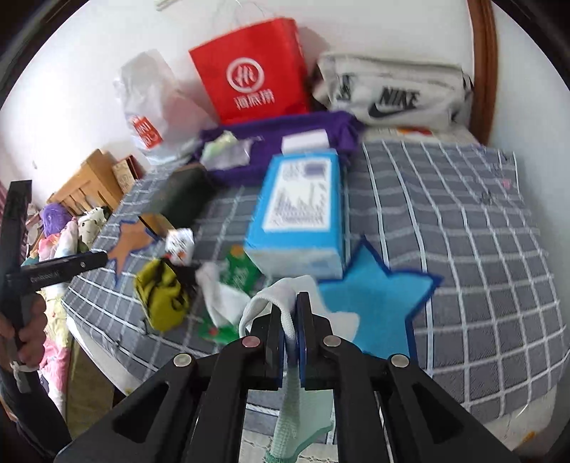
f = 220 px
Query: Ranking the spot at (202, 62) and the spot at (198, 332) by distance from the camera, which comes out farther?
(a) the spot at (198, 332) (b) the spot at (202, 62)
Result: b
Query: Quick one: depth of the spot at (137, 237)?
(a) 89 mm (b) 178 mm (c) 357 mm
Result: c
Query: Looking at this photo, what's the depth of the spot at (157, 126)?
(a) 628 mm (b) 406 mm
Result: b
Query: distance from camera to the spot at (212, 192)?
(a) 105 mm (b) 56 mm (c) 370 mm (d) 197 mm
Result: c
Query: Checking: how far is the spot at (212, 192) from the spot at (440, 202)?
(a) 168 mm (b) 367 mm (c) 802 mm
Result: b
Query: Give the depth of the spot at (440, 202) relative to the camera.
(a) 246 mm (b) 408 mm (c) 148 mm
Result: a
Query: I'd like to know the distance between the spot at (295, 126) and the spot at (157, 126).
(a) 236 mm (b) 337 mm
Result: b
